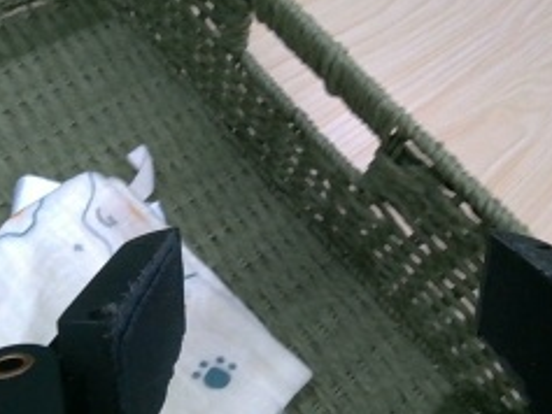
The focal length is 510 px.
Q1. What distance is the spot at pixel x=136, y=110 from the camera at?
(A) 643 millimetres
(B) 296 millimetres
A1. B

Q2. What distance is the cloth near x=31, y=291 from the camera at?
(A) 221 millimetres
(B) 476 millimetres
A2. A

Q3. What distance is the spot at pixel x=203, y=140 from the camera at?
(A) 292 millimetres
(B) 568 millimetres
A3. A

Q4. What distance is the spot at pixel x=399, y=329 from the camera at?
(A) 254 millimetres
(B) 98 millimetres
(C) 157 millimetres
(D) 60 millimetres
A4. A

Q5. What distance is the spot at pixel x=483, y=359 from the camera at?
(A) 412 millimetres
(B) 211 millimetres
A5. B

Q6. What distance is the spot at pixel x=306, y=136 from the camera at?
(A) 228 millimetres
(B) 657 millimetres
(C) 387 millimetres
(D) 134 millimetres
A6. A

